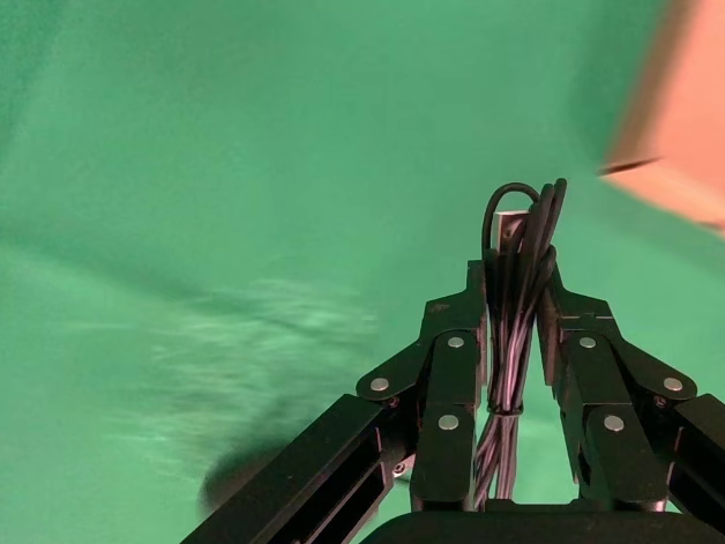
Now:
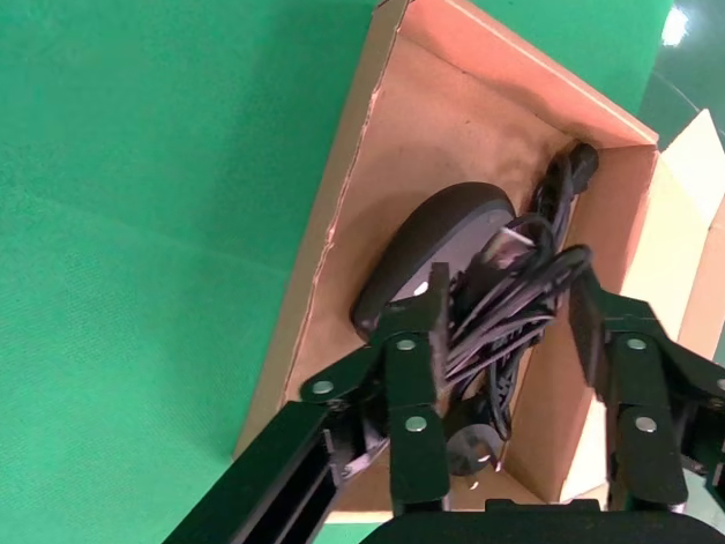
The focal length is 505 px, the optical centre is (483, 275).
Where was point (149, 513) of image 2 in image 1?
[543, 168]
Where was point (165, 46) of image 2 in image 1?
out of view
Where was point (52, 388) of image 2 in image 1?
[507, 63]
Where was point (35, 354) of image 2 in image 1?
[502, 38]
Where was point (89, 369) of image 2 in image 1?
[525, 56]
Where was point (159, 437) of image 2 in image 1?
[554, 116]
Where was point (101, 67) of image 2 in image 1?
out of view
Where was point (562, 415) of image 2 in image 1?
out of view
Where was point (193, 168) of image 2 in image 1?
out of view
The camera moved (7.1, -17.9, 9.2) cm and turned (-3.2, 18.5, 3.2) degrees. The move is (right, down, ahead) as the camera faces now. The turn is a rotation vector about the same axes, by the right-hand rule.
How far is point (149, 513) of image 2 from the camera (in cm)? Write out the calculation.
Same point in image 1: (543, 168)
Lens distortion: small
Corrected for the turn = (543, 168) rotated by (3.2, -18.5, -3.2) degrees = (371, 137)
Shift in y = 137 - 513 = -376 px
Pixels from centre = 137 - 275 = -138 px
Depth = (focal length × move down - pixels from centre × move ahead) / shift = (505 × (-17.9) - (-138) × 9.2) / (-376) = (-9039.5 - (-1269.6)) / (-376) = -7769.9 / (-376) = 20.7 cm
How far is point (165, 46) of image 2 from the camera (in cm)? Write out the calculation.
Same point in image 1: out of view, so can't triangulate
Estimated depth ≈ 18.9 cm
